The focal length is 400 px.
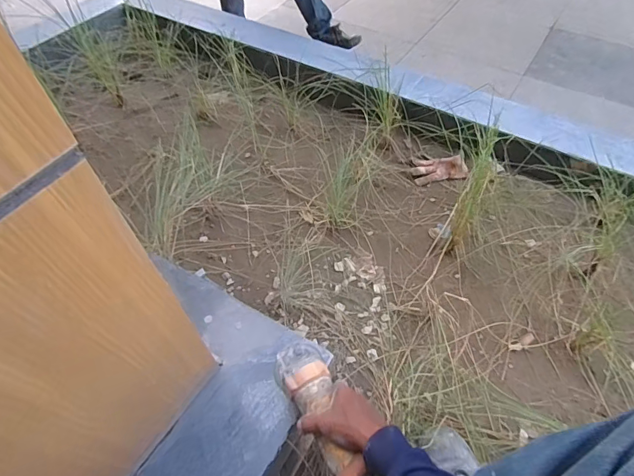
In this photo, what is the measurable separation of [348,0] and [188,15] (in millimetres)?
1341

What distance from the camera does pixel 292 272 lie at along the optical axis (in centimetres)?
95.9

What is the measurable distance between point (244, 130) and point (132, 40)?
0.67 metres

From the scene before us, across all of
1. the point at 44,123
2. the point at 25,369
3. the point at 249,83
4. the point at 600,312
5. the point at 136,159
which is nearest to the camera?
the point at 44,123

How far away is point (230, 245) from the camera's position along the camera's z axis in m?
1.03

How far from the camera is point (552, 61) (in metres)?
2.03

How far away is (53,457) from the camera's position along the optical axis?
1.584ft

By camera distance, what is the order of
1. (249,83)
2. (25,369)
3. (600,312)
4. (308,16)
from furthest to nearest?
(308,16) → (249,83) → (600,312) → (25,369)

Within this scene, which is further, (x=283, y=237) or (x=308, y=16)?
(x=308, y=16)

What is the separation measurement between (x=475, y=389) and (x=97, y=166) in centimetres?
117.5

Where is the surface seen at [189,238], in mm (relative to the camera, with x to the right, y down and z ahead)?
(-334, 0, 1039)

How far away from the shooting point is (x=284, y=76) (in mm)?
1203

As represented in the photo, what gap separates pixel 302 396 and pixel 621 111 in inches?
79.38

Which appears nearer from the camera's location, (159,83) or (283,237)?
(283,237)

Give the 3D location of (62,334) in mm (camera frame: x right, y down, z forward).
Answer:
(-244, 93, 384)

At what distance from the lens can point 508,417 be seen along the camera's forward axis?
2.433 ft

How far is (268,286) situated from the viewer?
0.95m

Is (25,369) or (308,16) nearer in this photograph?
(25,369)

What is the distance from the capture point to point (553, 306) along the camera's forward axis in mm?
884

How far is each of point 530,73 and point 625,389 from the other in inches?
69.32

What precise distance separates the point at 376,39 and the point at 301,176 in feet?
4.86

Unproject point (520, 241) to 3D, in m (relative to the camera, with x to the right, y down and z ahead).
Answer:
(0.529, 0.009, 1.018)

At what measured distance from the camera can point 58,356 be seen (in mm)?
391
